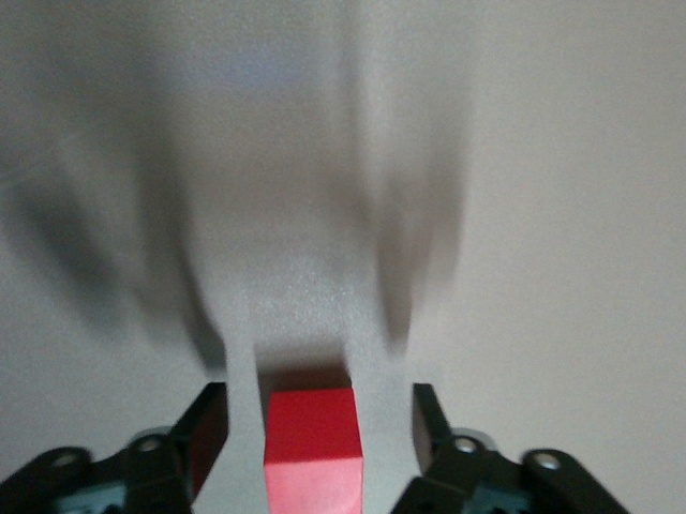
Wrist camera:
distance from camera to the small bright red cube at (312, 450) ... 0.13 metres
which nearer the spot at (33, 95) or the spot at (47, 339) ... the spot at (33, 95)
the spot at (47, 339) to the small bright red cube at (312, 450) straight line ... 0.10 metres
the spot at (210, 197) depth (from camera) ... 0.13 metres
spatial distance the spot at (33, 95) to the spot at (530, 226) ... 0.16 metres
